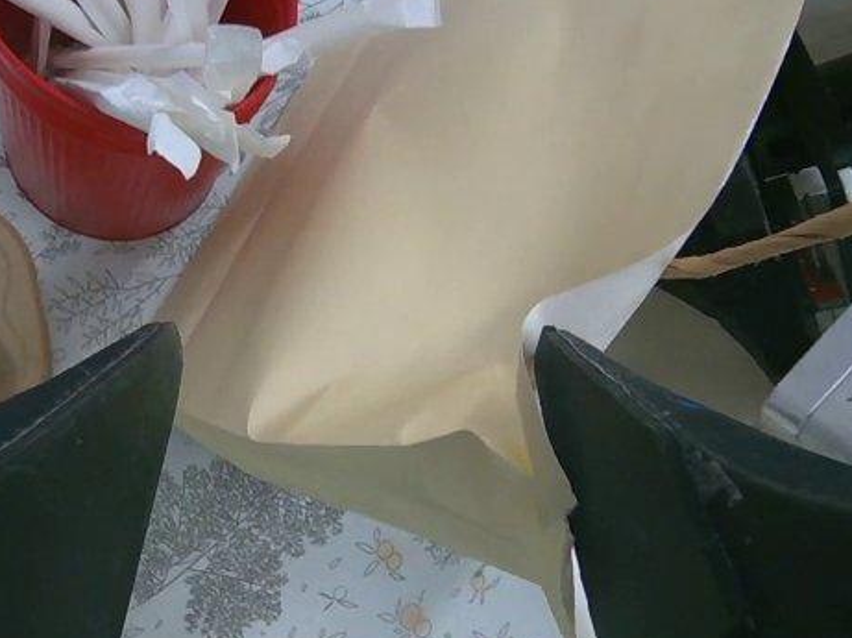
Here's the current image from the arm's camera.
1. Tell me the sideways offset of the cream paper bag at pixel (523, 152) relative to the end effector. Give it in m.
0.044 metres to the right
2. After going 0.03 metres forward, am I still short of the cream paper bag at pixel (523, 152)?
yes
